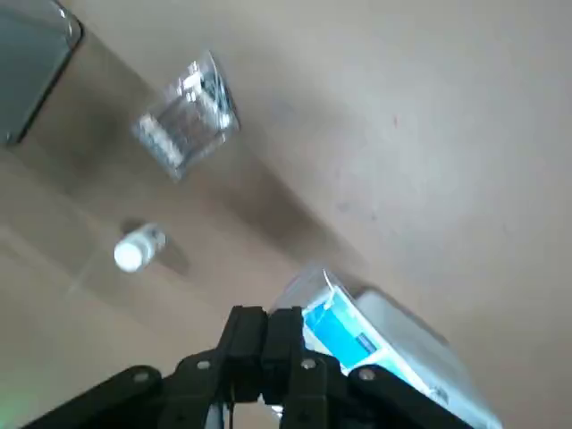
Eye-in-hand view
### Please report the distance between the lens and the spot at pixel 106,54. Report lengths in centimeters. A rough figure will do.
34 cm.

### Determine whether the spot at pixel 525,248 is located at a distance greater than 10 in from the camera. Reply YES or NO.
YES.

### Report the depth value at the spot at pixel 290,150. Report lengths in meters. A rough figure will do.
0.36 m.

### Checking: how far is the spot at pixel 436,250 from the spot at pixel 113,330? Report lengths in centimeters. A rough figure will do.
40 cm.

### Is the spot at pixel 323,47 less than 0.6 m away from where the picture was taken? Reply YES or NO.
YES.

